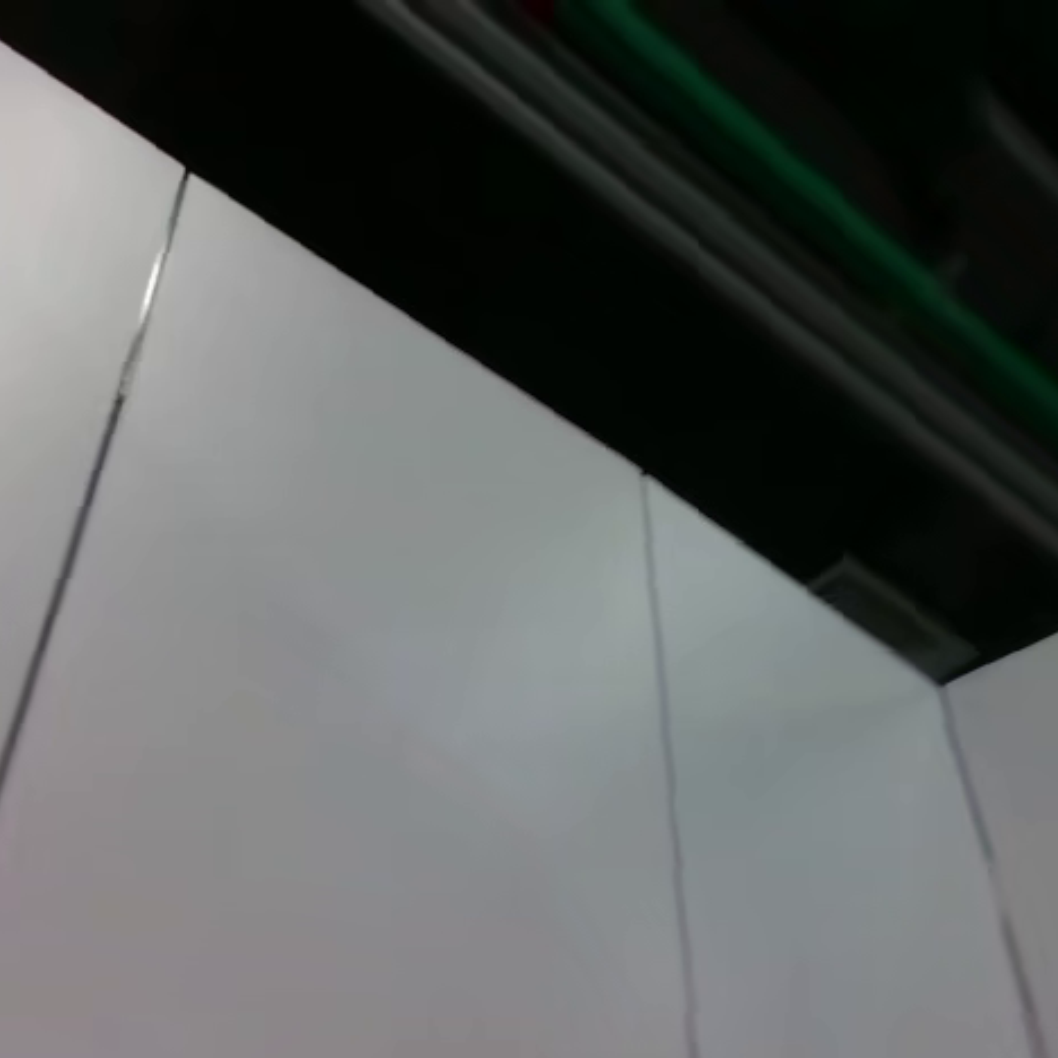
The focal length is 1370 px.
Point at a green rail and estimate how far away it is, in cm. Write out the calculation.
Pixel: (896, 263)
Edge pixels: (874, 295), (911, 253)
Span in pixels = √((911 - 874)² + (295 - 253)²) = 56 px
Physical span ≈ 10.8 cm
Distance = focal length × physical span / span in pixels = 1370 × 10.8 / 56 = 264.2 cm
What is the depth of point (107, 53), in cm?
202.2
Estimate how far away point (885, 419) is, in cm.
256.6
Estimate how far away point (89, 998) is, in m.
0.50
